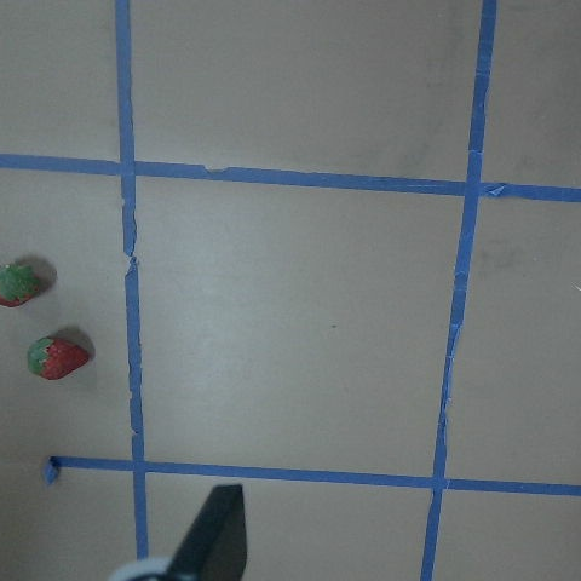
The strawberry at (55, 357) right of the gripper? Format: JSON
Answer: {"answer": false}
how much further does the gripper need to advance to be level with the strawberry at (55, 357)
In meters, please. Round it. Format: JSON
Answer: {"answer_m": 0.24}
